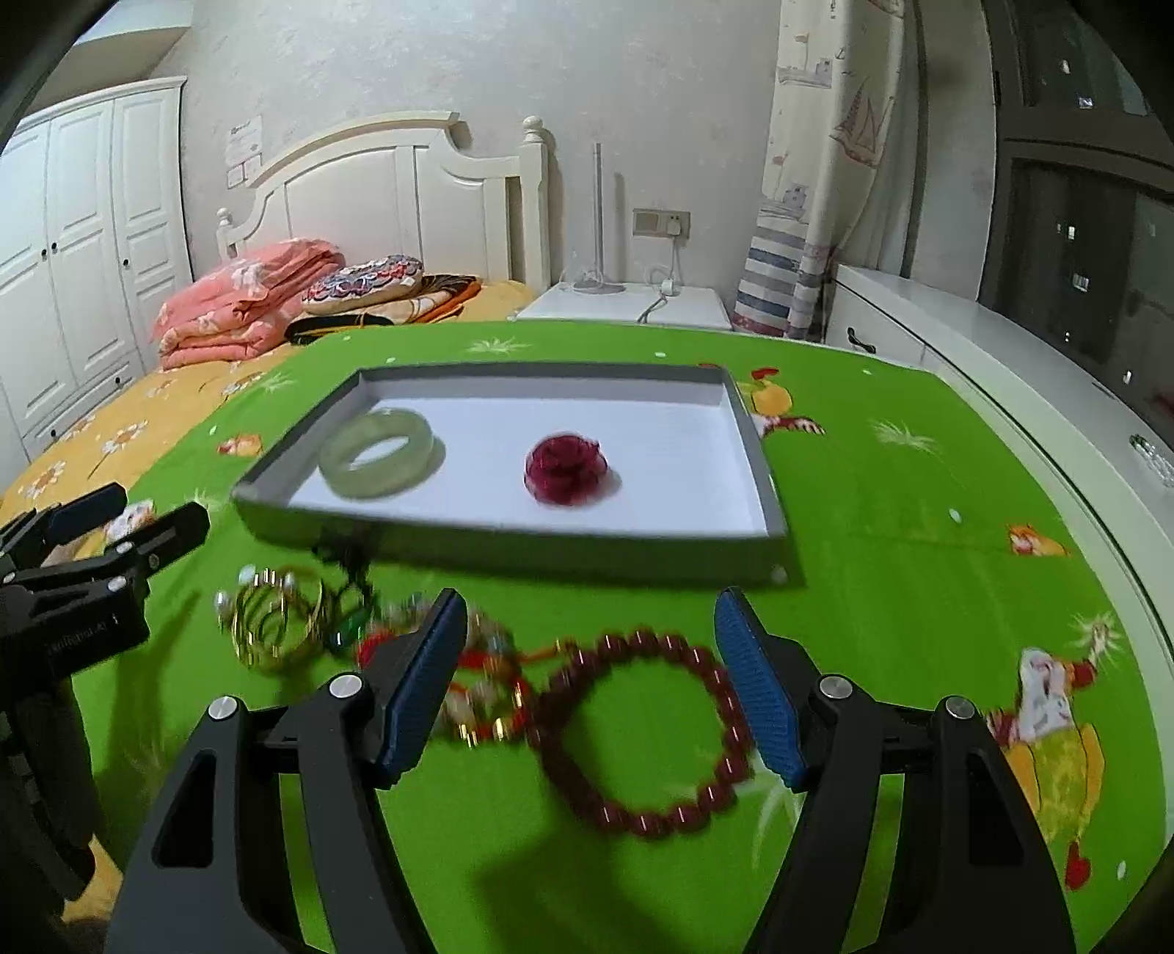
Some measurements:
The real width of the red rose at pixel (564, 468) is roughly 44 mm.
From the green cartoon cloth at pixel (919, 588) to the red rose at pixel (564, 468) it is 199 mm.
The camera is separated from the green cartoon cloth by 182 mm.
